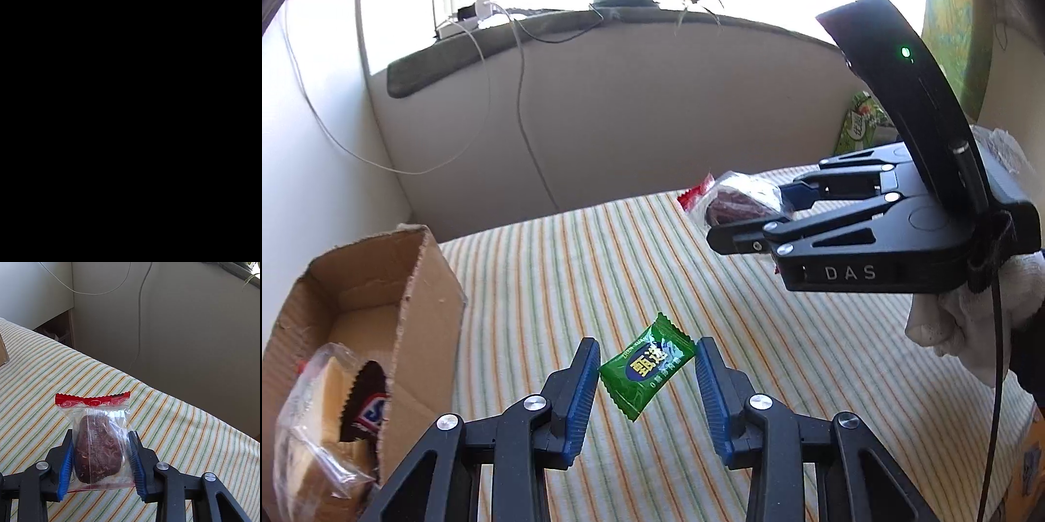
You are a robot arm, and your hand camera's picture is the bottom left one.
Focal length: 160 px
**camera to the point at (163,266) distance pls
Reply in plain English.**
It's roughly 33.8 cm from the lens.

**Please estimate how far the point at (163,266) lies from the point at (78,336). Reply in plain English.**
I'd say 48.4 cm.

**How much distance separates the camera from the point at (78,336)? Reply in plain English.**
The depth is 68.1 cm.

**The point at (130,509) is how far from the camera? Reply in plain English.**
That's 11.4 cm.

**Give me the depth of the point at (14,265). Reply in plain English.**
The camera is 26.0 cm from the point at (14,265).

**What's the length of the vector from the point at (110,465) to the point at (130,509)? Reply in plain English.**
It's about 6.7 cm.

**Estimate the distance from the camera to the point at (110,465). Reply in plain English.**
8.4 cm.

